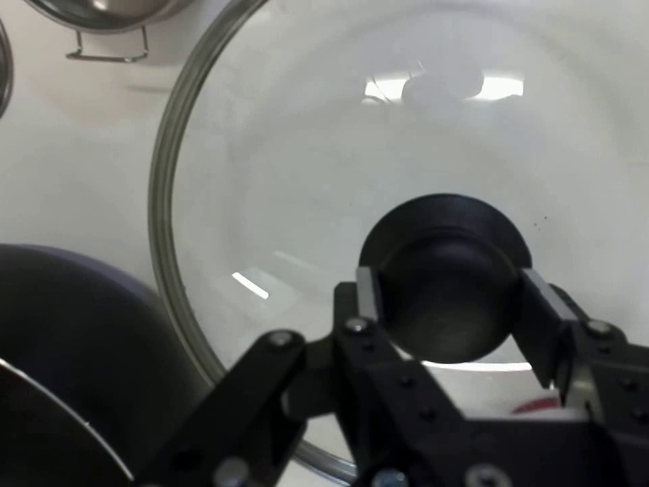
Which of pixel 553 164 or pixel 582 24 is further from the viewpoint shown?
pixel 553 164

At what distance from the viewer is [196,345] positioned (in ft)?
0.80

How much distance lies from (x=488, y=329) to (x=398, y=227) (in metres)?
0.05

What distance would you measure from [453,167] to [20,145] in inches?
9.70

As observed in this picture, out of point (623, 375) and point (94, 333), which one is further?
point (94, 333)

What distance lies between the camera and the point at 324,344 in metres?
0.13

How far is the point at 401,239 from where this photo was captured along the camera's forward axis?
0.17m

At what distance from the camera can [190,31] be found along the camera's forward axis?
0.856 ft

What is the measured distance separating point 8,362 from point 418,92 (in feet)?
0.72

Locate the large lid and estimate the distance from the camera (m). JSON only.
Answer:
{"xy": [447, 155], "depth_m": 0.263}

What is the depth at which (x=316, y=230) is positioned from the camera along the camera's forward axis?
288mm

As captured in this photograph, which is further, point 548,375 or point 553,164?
point 553,164

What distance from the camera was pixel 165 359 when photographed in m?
0.28

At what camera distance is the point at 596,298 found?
0.28 metres

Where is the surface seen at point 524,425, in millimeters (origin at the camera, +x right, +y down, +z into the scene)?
(38, 35, 93)

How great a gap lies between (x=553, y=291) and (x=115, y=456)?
18.8cm

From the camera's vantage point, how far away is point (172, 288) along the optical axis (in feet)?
0.78

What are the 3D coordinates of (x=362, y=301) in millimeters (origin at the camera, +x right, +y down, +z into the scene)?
(11, 17, 143)
